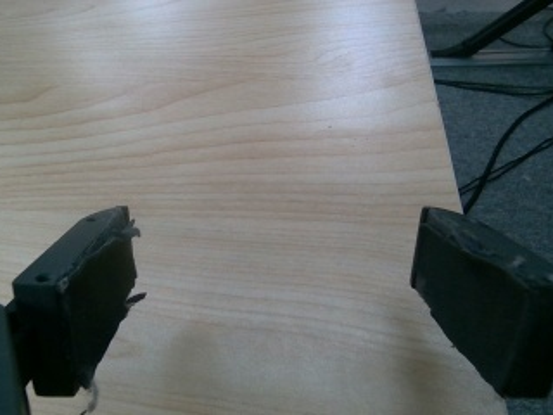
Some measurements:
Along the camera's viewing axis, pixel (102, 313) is 7.4 centimeters out.
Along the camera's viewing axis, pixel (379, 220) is 13.2 centimeters out.
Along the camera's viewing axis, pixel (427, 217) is 8.9 centimeters out.
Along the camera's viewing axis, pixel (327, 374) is 10.3 centimeters out.
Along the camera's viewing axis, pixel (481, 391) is 9.9 centimeters out.
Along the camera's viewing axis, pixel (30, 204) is 14.8 centimeters out.
